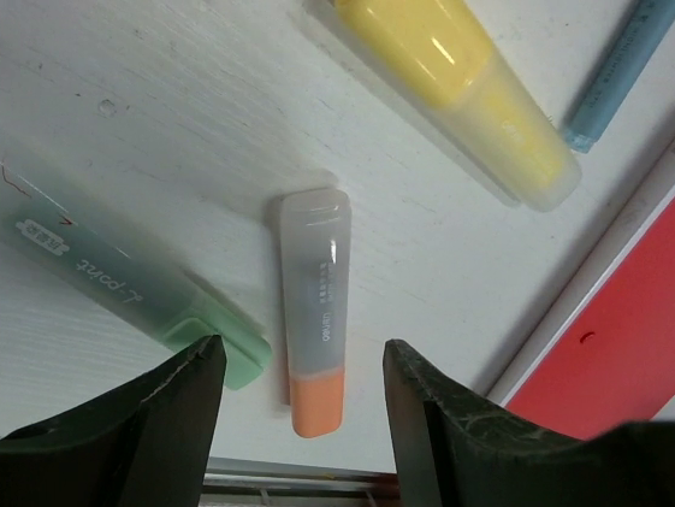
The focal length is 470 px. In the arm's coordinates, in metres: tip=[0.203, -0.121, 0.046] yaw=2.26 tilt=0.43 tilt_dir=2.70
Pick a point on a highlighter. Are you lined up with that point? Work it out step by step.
Highlighter: pixel (431, 42)
Spot straight below the gripper: (271, 286)
Gap right in the image ≈ 0.041 m
Gap up in the image ≈ 0.081 m
Image right, in the arm's axes = (cos(yaw), sin(yaw)) = (cos(2.26), sin(2.26)) = (-0.636, 0.772)
Image up, in the arm's axes = (-sin(yaw), cos(yaw)) = (-0.772, -0.636)
Move = gap right × image right + gap up × image up = 0.041 × (-0.636, 0.772) + 0.081 × (-0.772, -0.636) = (-0.089, -0.020) m
Target = tip + move = (0.203, -0.121) + (-0.089, -0.020) = (0.114, -0.141) m
Length of the move = √((-0.089)² + (-0.020)²) = 0.091 m
Lined up (within 0.02 m)? 0.091 ≥ 0.02, so no
